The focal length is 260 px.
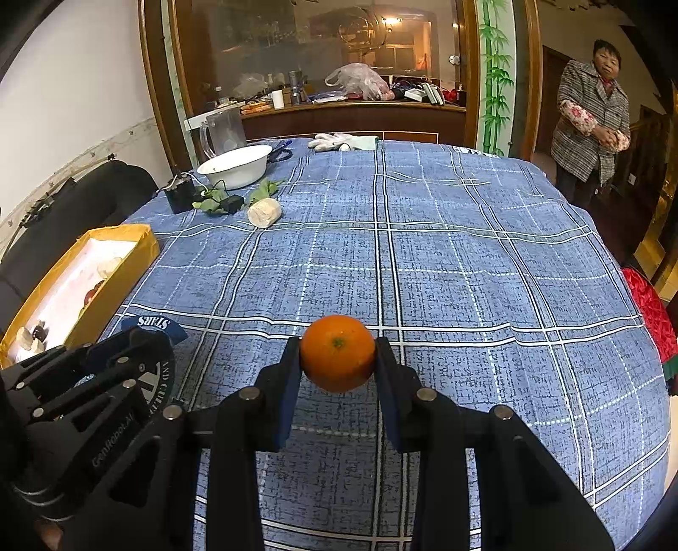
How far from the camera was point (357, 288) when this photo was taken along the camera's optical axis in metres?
0.226

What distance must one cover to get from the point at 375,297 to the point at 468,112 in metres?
0.839

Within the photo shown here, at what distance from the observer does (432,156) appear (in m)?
0.444

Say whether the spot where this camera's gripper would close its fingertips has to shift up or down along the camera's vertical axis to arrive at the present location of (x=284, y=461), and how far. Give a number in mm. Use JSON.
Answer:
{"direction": "down", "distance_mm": 71}

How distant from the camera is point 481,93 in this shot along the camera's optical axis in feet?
2.239

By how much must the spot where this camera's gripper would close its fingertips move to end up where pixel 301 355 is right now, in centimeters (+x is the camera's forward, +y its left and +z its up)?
(-2.7, 1.5, 0.6)

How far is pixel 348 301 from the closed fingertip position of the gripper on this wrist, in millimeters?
90

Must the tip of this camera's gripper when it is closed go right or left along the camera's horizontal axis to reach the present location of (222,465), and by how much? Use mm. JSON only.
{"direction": "left", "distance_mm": 27}

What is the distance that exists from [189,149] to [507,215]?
4.882ft

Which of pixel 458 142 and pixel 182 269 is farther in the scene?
pixel 458 142

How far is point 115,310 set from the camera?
225 millimetres

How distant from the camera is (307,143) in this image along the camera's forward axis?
58.2 cm

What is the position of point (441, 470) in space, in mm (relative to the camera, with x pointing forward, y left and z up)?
(44, -24, -43)

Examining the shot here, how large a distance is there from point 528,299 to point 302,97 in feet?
3.402

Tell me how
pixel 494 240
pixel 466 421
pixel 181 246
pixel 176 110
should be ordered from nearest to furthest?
pixel 466 421 → pixel 494 240 → pixel 181 246 → pixel 176 110

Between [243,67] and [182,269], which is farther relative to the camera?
[243,67]

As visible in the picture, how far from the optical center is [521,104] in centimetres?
61.9

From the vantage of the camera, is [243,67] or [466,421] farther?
[243,67]

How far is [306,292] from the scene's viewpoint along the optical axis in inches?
8.98

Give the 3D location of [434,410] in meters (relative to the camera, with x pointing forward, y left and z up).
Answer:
(0.065, -0.029, -0.038)

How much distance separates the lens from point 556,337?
0.159 meters

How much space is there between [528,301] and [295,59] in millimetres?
1136

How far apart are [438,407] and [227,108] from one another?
1.180 m

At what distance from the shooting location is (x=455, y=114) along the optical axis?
678 millimetres

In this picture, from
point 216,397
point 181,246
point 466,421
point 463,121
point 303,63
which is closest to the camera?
point 466,421

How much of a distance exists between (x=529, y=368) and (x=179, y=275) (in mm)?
351

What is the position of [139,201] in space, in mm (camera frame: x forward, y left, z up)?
(921, 911, 365)
